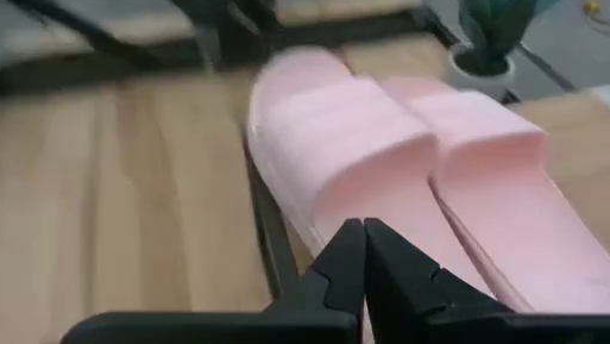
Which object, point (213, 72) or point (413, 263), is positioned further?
point (213, 72)

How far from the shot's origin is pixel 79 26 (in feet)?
1.761

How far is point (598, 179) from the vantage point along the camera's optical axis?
308mm

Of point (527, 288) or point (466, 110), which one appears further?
point (466, 110)

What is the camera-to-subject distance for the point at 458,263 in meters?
0.226

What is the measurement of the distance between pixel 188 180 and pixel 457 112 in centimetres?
33.9

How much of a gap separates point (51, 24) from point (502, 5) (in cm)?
57.5

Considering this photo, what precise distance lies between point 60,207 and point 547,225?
49.4 cm

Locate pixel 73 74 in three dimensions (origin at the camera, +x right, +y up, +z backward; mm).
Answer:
(-348, 147, -595)

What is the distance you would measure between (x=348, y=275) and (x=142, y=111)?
1.853ft

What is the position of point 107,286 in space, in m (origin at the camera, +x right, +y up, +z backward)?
(-0.199, -0.115, -0.402)

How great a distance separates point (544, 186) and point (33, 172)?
0.557 meters

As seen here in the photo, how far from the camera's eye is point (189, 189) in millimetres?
481

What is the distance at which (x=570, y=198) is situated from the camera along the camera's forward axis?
11.63 inches

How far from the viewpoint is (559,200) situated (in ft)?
0.845

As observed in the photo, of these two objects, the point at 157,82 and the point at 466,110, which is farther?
the point at 157,82

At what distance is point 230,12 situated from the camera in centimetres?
43.3

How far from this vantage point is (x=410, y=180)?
25.2 cm

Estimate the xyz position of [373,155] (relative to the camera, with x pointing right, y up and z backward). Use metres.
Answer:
(0.043, 0.010, -0.239)

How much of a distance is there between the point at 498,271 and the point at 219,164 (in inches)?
14.47

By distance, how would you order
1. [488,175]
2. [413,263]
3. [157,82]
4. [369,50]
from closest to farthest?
[413,263] → [488,175] → [157,82] → [369,50]

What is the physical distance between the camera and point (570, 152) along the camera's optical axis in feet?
1.073

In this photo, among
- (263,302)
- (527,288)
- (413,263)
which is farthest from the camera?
(263,302)
